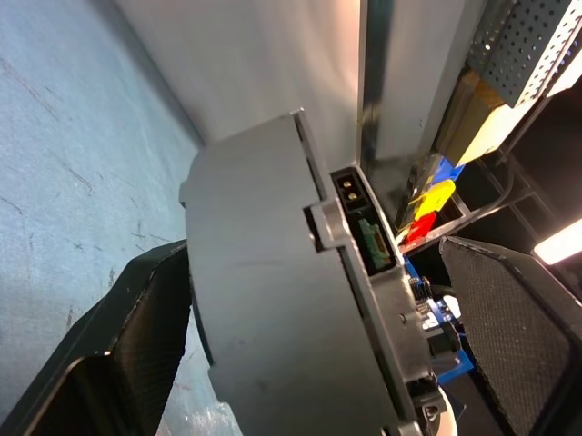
[request] What distance separates the surface at (x=180, y=338) from the camera? Tell me briefly.
[reply] 85 millimeters.
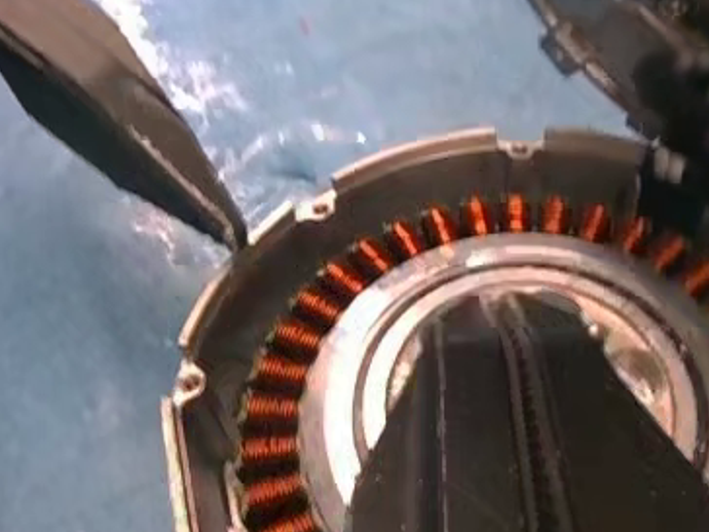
[request] What distance separates the surface at (x=419, y=133) from the camera? Tell me briefly.
[reply] 172 millimeters.
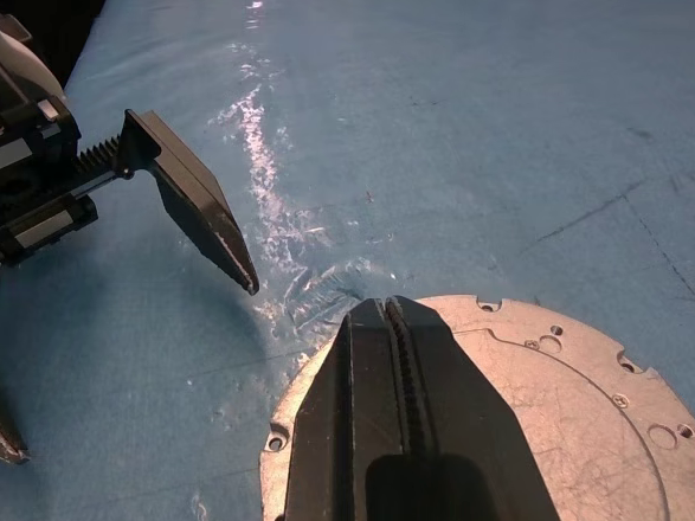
[request] What distance separates the surface at (x=580, y=467) from the camera? Tell me briefly.
[reply] 115 millimeters.
